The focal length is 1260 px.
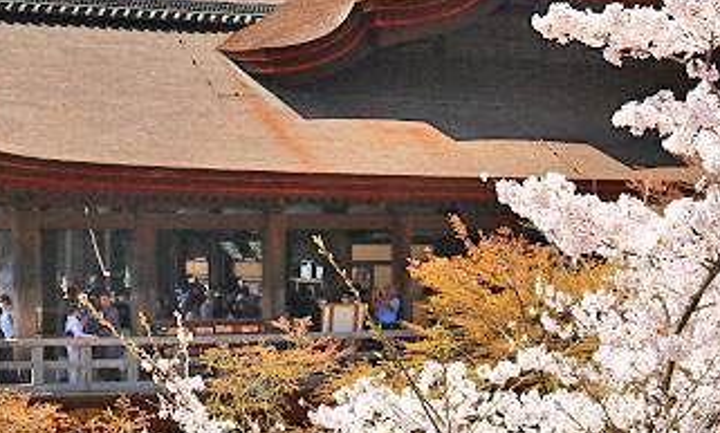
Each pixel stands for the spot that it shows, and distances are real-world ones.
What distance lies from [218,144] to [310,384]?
351cm

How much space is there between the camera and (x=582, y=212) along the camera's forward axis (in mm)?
7449

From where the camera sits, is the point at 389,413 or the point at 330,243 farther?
the point at 330,243

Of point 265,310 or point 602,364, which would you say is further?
point 265,310

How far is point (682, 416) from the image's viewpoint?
617cm

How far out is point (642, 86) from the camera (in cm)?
2322

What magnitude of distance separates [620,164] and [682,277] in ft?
47.0

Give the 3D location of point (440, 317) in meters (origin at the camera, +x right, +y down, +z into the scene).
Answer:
(1.00, 1.29, 16.50)

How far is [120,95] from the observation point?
17666 millimetres

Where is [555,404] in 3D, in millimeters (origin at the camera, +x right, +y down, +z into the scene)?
(1027, 1012, 7046)

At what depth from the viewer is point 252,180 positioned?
53.5 feet

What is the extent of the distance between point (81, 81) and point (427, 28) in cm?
595

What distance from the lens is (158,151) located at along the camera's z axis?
15982 mm

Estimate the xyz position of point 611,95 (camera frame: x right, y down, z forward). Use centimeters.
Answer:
(427, -210, 2269)

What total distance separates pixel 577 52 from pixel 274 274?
7.74 metres

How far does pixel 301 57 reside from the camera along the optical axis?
64.6 feet

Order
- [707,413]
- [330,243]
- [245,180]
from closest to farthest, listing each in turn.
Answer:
[707,413] → [245,180] → [330,243]

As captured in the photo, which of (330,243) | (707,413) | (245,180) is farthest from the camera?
(330,243)

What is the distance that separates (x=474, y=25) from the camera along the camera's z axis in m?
21.5

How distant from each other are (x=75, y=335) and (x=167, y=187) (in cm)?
222

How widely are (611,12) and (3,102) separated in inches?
430

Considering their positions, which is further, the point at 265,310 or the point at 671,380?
the point at 265,310

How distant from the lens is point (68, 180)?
15.1m
